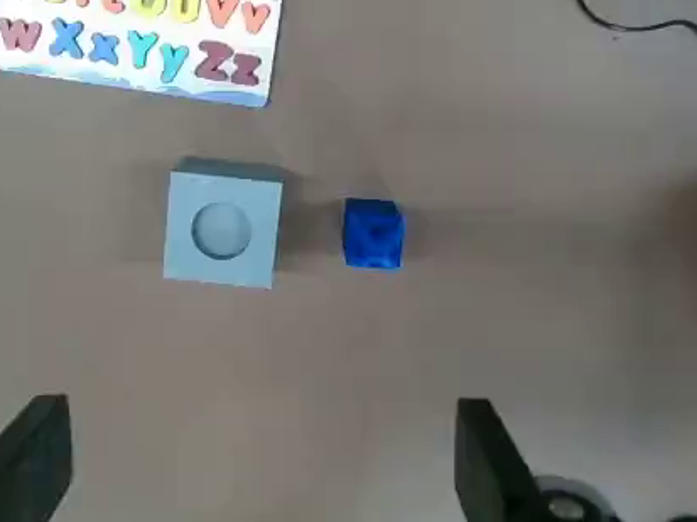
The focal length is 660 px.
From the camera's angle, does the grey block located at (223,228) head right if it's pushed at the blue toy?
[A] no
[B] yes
[B]
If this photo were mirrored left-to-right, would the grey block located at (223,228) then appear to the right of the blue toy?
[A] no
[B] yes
[B]
